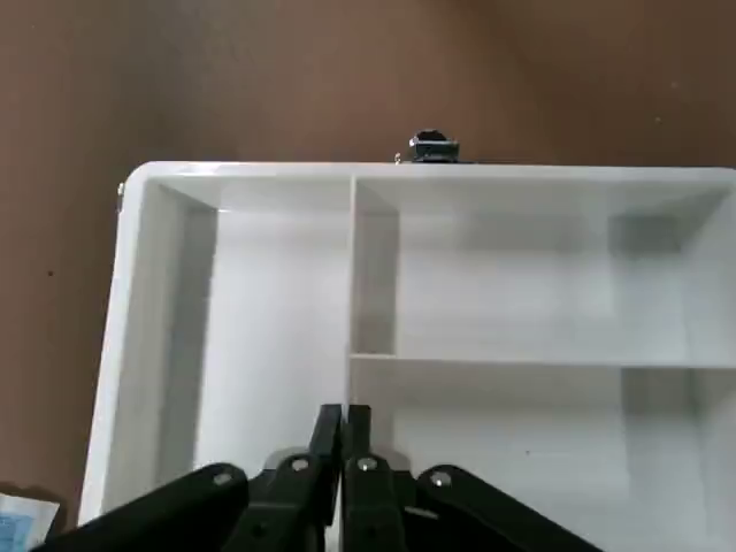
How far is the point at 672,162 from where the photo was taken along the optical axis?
11.23 inches

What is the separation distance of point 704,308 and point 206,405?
0.212 m

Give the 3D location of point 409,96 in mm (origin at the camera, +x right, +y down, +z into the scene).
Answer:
(27, -124, 295)

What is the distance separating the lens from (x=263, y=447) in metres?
0.185

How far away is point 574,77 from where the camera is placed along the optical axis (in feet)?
0.959

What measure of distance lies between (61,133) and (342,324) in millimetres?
259

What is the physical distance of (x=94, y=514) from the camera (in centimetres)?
16.1

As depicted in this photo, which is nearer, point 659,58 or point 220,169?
point 220,169

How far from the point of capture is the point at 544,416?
18.6 cm

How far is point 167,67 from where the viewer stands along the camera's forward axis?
0.997 ft

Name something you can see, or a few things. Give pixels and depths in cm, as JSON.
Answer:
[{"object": "partition", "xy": [275, 346], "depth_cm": 18.9}]

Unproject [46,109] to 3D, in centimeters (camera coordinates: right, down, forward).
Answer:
(-22.3, -11.9, 30.5)

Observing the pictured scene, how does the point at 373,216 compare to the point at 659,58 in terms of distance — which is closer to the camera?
the point at 373,216

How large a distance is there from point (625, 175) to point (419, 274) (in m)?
0.087

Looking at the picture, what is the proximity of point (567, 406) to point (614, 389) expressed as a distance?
0.82 inches

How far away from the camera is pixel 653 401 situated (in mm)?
182

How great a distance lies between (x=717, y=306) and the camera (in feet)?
0.585

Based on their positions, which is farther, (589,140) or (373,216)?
(589,140)
